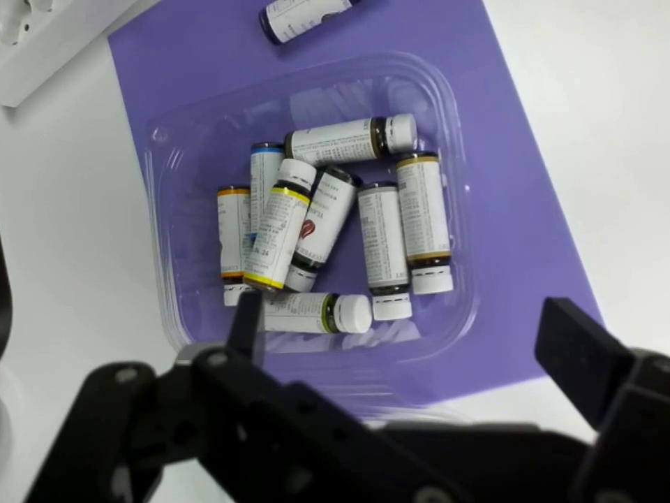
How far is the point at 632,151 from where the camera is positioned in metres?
0.27

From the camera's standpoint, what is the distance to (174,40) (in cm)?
37.7

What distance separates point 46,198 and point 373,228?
29.9 centimetres

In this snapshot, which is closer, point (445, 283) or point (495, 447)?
point (495, 447)

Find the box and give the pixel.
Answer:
(202, 147)

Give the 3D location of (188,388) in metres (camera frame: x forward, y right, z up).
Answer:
(0.110, -0.032, -0.030)

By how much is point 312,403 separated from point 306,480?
0.046ft

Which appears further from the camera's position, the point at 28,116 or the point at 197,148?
the point at 28,116

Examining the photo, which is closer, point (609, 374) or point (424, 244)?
point (609, 374)

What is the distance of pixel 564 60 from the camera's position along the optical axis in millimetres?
285

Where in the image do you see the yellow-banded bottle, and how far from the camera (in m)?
[278, 241], 0.295 m

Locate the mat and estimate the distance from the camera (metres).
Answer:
[519, 230], 0.290 metres

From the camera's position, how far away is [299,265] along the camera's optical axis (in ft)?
1.02

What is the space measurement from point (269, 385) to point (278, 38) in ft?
0.93

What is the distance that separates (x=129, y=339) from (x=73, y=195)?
130mm

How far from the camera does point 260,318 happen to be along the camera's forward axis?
13.9 centimetres

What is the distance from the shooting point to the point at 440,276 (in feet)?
0.93

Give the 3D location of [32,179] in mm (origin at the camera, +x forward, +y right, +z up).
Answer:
(431, -262, 63)

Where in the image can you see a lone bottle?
(306, 15)

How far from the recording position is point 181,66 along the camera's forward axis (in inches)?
14.72

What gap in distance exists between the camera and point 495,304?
0.29 metres
